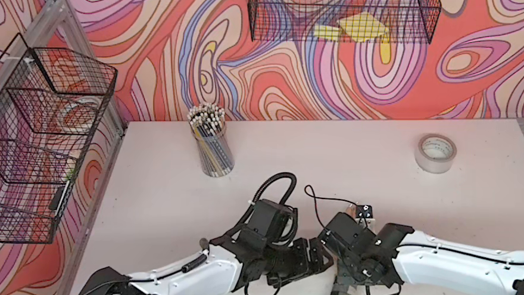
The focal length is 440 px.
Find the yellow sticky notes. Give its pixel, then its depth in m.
(362, 26), 0.926 m
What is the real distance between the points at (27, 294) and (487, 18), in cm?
116.8
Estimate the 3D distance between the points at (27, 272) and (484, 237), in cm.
96.7
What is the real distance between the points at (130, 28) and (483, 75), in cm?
90.4
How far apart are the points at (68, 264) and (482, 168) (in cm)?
103.5
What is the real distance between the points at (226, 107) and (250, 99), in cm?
7.1
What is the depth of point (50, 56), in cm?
94.2
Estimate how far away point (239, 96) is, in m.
1.196
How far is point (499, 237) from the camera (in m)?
1.002
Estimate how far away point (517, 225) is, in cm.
102.5
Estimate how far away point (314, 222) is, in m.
0.711
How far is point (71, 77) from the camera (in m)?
0.992
